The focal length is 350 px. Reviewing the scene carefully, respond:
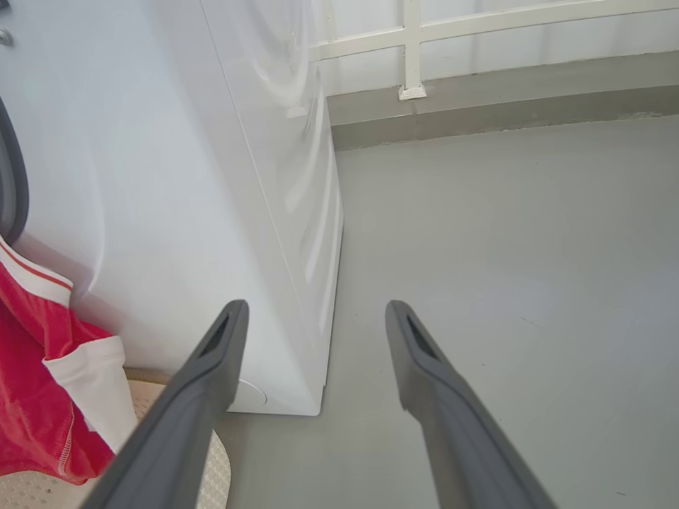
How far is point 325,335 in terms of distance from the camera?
47.8 cm

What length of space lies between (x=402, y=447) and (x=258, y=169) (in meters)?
0.349

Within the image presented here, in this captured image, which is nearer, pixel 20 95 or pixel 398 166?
pixel 20 95

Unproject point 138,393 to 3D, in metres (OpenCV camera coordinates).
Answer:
(-0.225, 0.157, 0.369)

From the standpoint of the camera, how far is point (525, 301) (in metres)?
0.530

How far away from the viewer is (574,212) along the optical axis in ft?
2.139

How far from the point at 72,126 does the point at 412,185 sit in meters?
0.686

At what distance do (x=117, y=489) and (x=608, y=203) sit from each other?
0.800 meters

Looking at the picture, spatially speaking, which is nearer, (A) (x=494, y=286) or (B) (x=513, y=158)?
(A) (x=494, y=286)

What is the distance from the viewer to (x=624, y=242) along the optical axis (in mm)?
583

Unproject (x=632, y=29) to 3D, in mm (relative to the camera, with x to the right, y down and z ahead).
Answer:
(786, -605, 971)

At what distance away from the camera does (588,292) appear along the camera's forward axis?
1.726 feet

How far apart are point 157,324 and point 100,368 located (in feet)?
0.185

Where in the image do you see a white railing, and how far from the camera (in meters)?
[411,50], 0.907 meters

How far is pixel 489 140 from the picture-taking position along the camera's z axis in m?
0.880

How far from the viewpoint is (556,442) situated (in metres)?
0.392

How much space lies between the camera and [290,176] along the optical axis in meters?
0.334

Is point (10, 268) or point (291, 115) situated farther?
point (291, 115)
